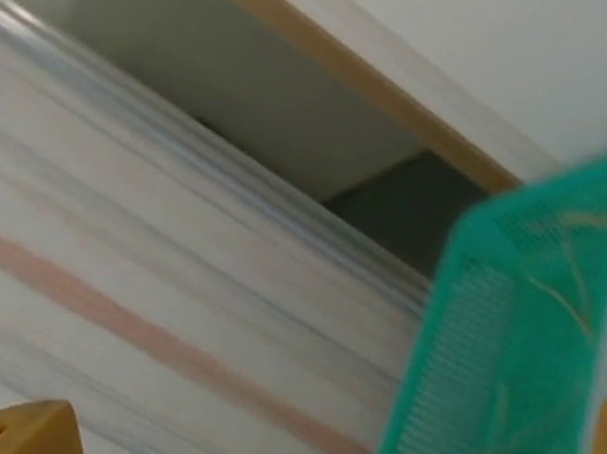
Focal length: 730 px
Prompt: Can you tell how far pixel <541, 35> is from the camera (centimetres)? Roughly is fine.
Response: Close to 68 centimetres.

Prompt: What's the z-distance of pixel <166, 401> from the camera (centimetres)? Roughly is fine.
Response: Approximately 89 centimetres.

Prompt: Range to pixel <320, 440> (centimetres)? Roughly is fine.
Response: 97 centimetres from the camera.

